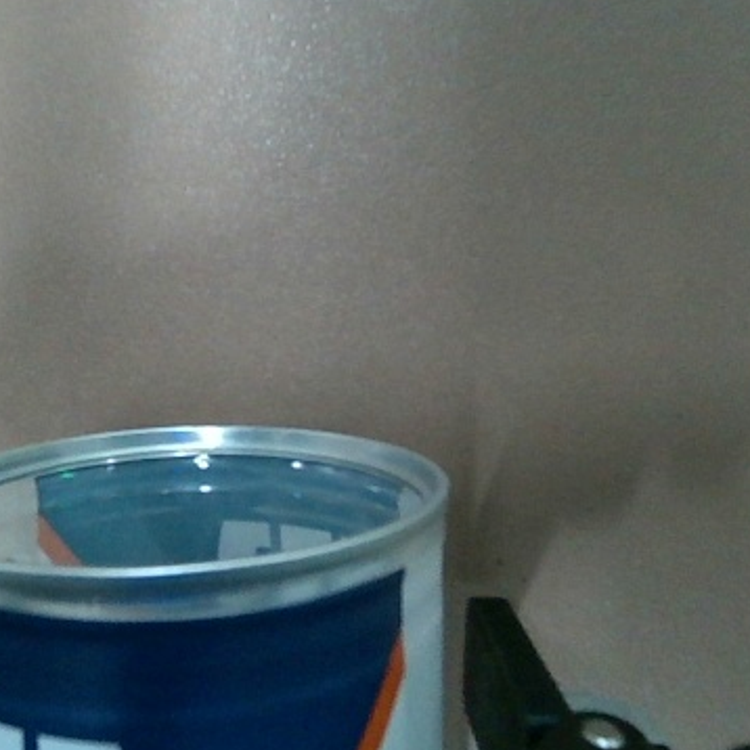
Query: Work out how far the gripper fingertips are from the blue-and-white cylindrical can at column 177, row 654. (in cm)
Result: 8.4 centimeters from the fingertips.
